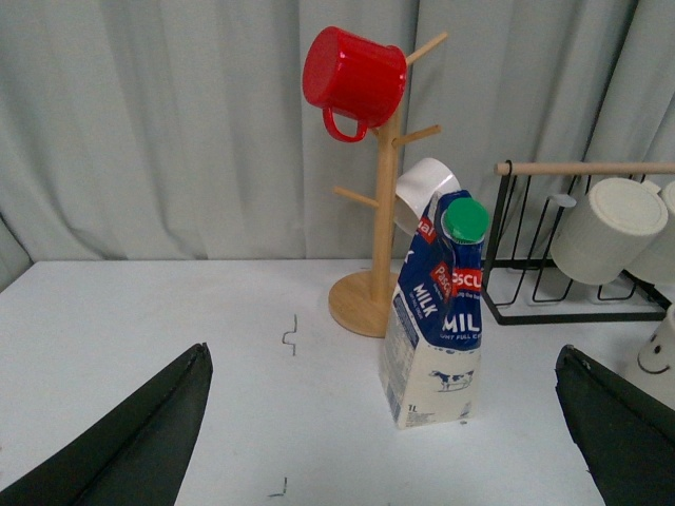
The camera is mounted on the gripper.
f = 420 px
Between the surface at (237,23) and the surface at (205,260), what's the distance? 0.324 m
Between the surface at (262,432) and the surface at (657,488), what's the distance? 0.340 m
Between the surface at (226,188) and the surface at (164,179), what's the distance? 0.082 m
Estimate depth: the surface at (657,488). 0.073 m
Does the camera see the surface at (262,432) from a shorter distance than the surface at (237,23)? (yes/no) Yes
